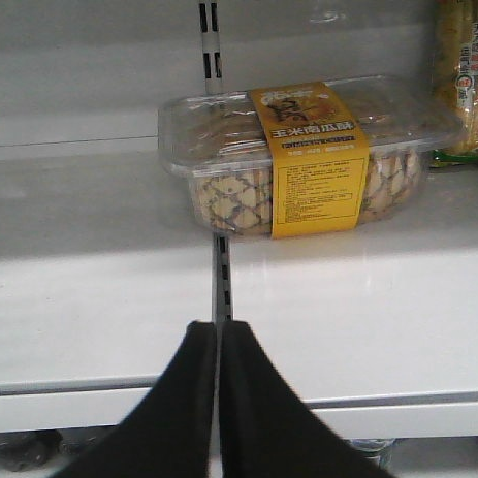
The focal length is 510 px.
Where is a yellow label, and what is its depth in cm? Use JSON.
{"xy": [317, 141], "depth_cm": 38.8}
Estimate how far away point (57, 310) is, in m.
0.393
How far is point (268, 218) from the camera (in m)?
0.422
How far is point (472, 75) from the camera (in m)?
0.477
